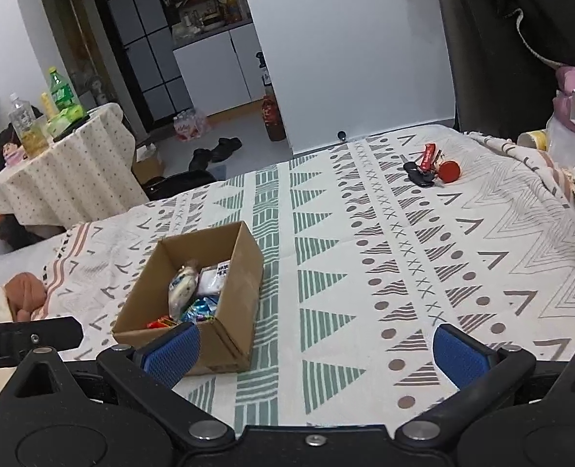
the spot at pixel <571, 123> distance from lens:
490 mm
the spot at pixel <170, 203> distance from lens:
867 mm
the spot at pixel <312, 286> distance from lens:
495 mm
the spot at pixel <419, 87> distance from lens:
1562 mm
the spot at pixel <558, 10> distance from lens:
494 mm
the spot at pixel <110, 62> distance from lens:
2858 mm
